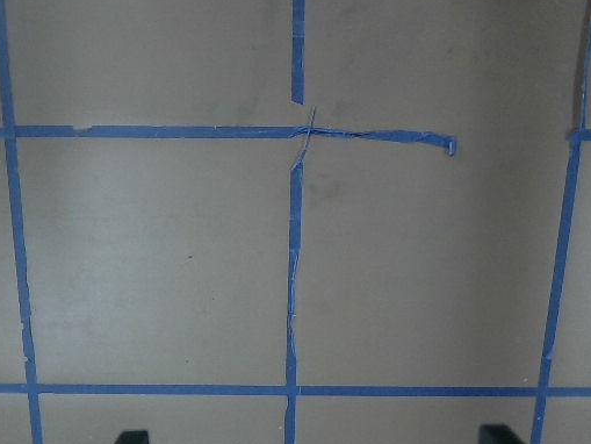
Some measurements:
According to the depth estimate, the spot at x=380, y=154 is 46.6 cm from the camera.
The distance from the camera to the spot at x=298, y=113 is 45.7 cm.
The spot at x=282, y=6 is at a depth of 44.2 cm.
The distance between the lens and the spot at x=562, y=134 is 47.0 cm.
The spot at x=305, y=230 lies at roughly 47.5 cm from the camera.
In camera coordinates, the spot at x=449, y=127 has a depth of 46.5 cm.
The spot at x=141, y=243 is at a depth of 46.9 cm.
